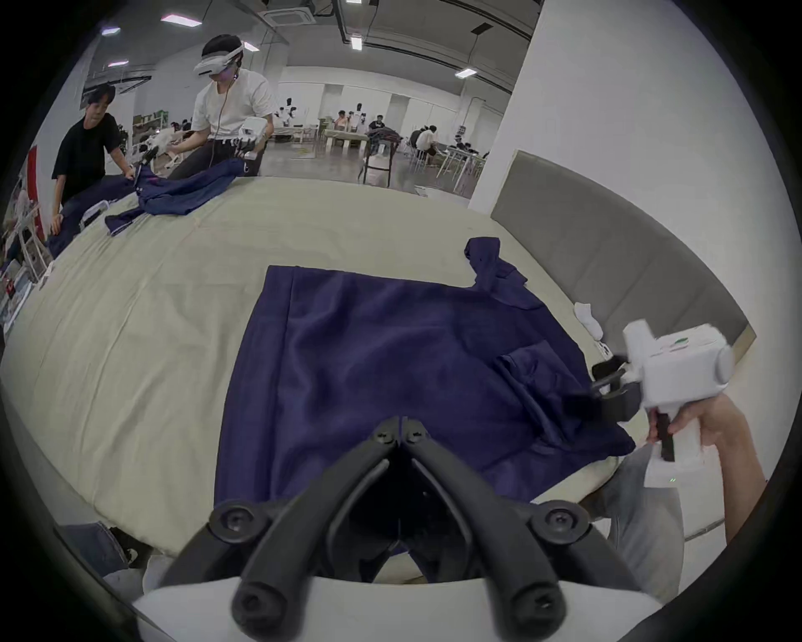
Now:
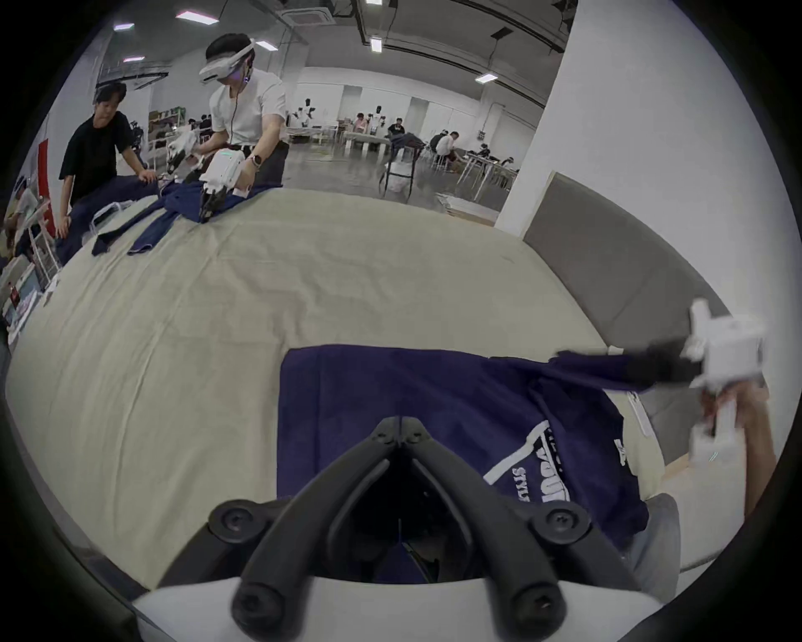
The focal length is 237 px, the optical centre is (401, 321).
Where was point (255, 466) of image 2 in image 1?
[212, 376]
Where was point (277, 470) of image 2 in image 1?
[229, 377]
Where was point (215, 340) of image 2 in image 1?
[194, 286]
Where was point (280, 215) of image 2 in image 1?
[257, 197]
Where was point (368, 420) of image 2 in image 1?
[312, 334]
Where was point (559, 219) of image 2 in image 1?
[523, 192]
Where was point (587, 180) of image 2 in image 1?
[550, 156]
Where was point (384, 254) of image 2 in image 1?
[347, 222]
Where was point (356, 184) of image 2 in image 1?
[336, 179]
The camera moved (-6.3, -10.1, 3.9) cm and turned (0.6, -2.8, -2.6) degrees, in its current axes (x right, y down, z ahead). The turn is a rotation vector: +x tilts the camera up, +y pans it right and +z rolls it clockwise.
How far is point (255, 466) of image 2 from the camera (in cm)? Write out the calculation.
Match in image 1: (212, 376)
Lens distortion: too large to triangulate
Estimated depth ≈ 19.9 cm
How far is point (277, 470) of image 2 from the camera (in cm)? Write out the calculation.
Match in image 1: (229, 377)
Lens distortion: too large to triangulate
Estimated depth ≈ 20.5 cm
